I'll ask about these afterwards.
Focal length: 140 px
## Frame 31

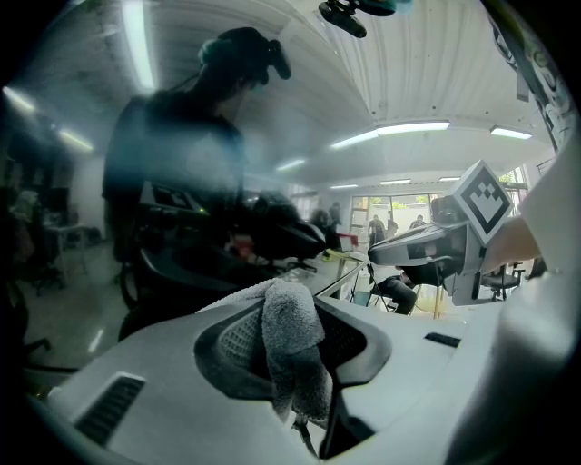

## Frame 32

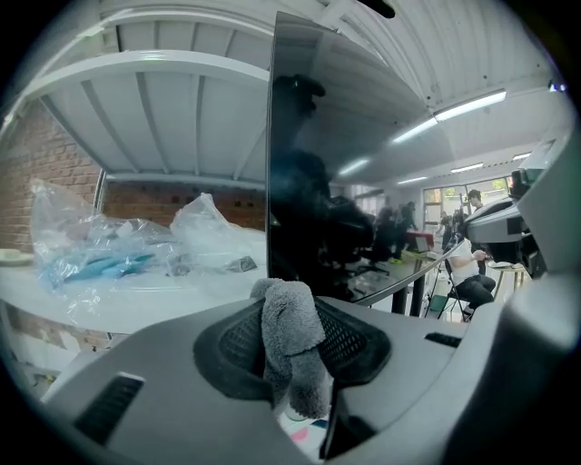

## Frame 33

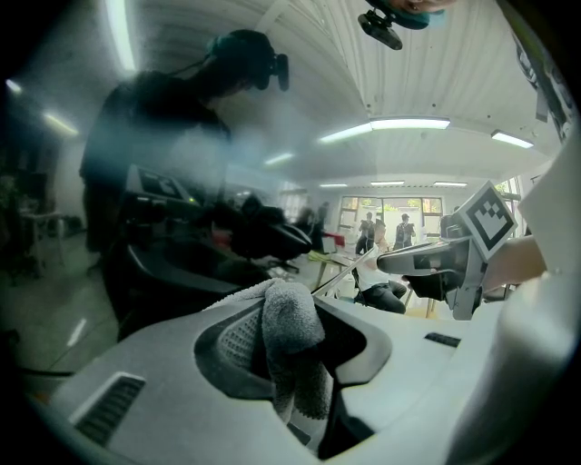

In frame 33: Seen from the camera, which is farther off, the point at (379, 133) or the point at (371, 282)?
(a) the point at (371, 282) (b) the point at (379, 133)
b
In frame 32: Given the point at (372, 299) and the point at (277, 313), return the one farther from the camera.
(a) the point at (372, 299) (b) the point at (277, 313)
a
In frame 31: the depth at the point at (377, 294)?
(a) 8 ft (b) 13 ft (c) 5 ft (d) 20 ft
c
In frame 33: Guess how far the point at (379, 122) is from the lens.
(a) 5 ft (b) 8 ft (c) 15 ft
a
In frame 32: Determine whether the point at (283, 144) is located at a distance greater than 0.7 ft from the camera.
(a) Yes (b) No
b
